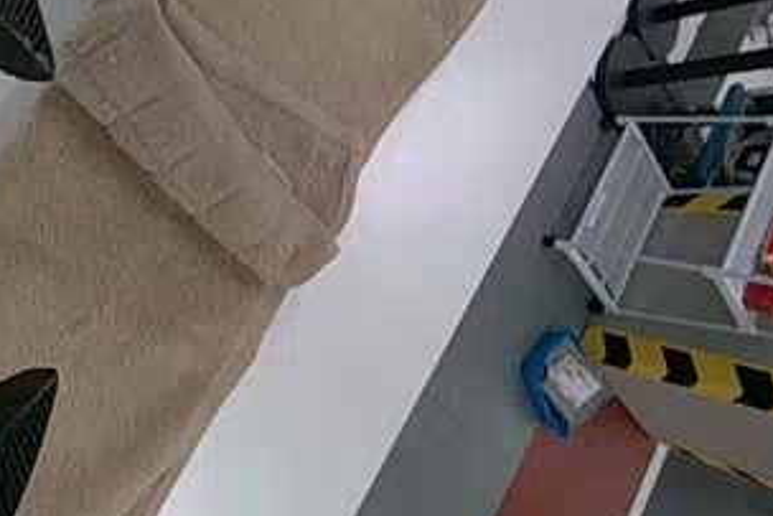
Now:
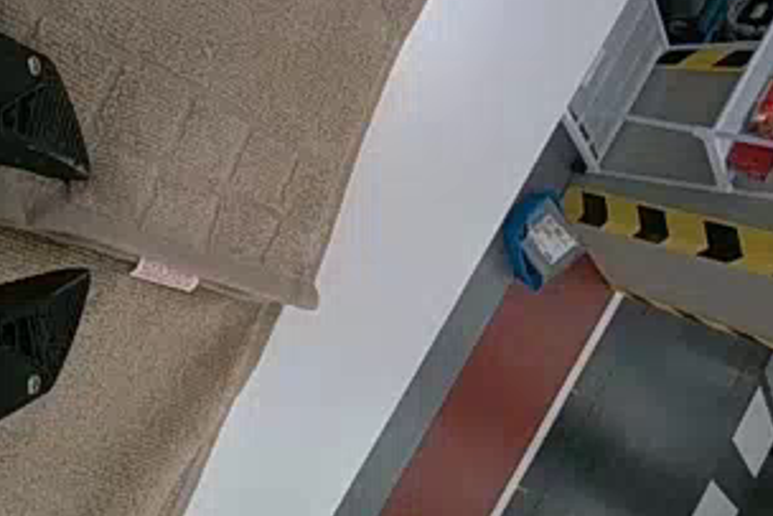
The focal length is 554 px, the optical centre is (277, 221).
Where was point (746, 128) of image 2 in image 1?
[757, 269]
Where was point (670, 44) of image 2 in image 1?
[671, 189]
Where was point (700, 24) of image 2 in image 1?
[699, 170]
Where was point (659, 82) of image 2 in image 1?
[667, 225]
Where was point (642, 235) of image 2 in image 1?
[670, 378]
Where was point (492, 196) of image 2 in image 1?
[439, 311]
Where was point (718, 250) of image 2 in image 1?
[754, 396]
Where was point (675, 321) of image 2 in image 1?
[733, 482]
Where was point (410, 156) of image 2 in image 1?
[353, 270]
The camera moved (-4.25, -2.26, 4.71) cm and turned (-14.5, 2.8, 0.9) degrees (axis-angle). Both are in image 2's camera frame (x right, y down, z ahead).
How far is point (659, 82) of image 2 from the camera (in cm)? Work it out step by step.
Same point in image 1: (667, 225)
Lens distortion: small
With the camera's turn undone = (667, 225) rotated by (14.5, -2.8, -0.9) degrees = (638, 78)
Shift in x = 638 − 659 = -21 px
Pixels from centre = 638 − 277 = 361 px
Depth = (focal length × move right − pixels from centre × move ahead) / shift = (554 × (-4.25) − 361 × 4.71) / (-21) = (-2354.5 − 1700.31) / (-21) = -4054.81 / (-21) = 193.1 cm
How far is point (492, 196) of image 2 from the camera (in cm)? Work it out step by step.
Same point in image 1: (439, 311)
Lens distortion: small
With the camera's turn undone = (439, 311) rotated by (14.5, -2.8, -0.9) degrees = (409, 167)
Shift in x = 409 − 492 = -83 px
Pixels from centre = 409 − 277 = 132 px
Depth = (focal length × move right − pixels from centre × move ahead) / shift = (554 × (-4.25) − 132 × 4.71) / (-83) = (-2354.5 − 621.72) / (-83) = -2976.22 / (-83) = 35.9 cm
